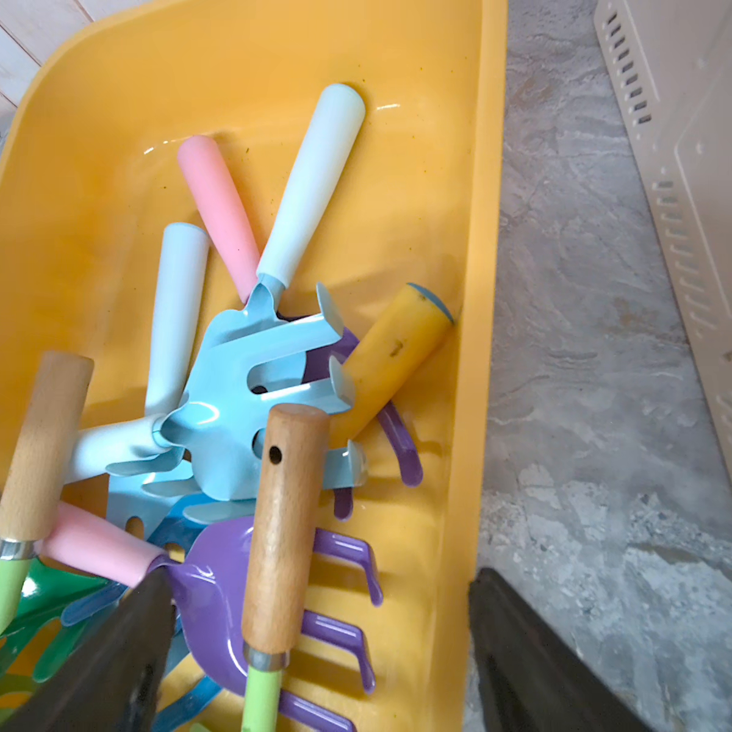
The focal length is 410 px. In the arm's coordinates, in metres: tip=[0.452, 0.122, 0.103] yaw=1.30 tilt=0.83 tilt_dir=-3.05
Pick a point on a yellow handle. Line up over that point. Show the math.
Yellow handle: at (415, 324)
Going straight down, the gripper lands at: (400, 551)
Error right in the image ≈ 0.016 m
Error up in the image ≈ 0.080 m
Image right, in the arm's axes = (cos(yaw), sin(yaw)) = (cos(1.30), sin(1.30)) = (0.267, 0.964)
Image up, in the arm's axes = (-sin(yaw), cos(yaw)) = (-0.964, 0.267)
Move = error right × image right + error up × image up = 0.016 × (0.267, 0.964) + 0.080 × (-0.964, 0.267) = (-0.073, 0.037) m
Goal = tip + move = (0.452, 0.122) + (-0.073, 0.037) = (0.379, 0.159) m
Length of the move = √((-0.073)² + 0.037²) = 0.082 m
Lined up before the move (within 0.02 m)? 0.082 ≥ 0.02, so no
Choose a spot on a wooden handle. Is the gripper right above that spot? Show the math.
Wooden handle: at (276, 486)
Going straight down, the gripper lands at: (400, 551)
Error right in the image ≈ -0.021 m
Error up in the image ≈ 0.023 m
Image right, in the arm's axes = (cos(yaw), sin(yaw)) = (cos(1.30), sin(1.30)) = (0.267, 0.964)
Image up, in the arm's axes = (-sin(yaw), cos(yaw)) = (-0.964, 0.267)
Move = error right × image right + error up × image up = -0.021 × (0.267, 0.964) + 0.023 × (-0.964, 0.267) = (-0.028, -0.014) m
Goal = tip + move = (0.452, 0.122) + (-0.028, -0.014) = (0.424, 0.108) m
Length of the move = √((-0.028)² + (-0.014)²) = 0.031 m
Lined up (within 0.02 m)? 0.031 ≥ 0.02, so no
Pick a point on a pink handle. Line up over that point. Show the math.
Pink handle: at (85, 542)
Going straight down, the gripper lands at: (400, 551)
Error right in the image ≈ -0.120 m
Error up in the image ≈ 0.003 m
Image right, in the arm's axes = (cos(yaw), sin(yaw)) = (cos(1.30), sin(1.30)) = (0.267, 0.964)
Image up, in the arm's axes = (-sin(yaw), cos(yaw)) = (-0.964, 0.267)
Move = error right × image right + error up × image up = -0.120 × (0.267, 0.964) + 0.003 × (-0.964, 0.267) = (-0.035, -0.115) m
Goal = tip + move = (0.452, 0.122) + (-0.035, -0.115) = (0.417, 0.007) m
Length of the move = √((-0.035)² + (-0.115)²) = 0.120 m
Lined up before the move (within 0.02 m)? 0.120 ≥ 0.02, so no
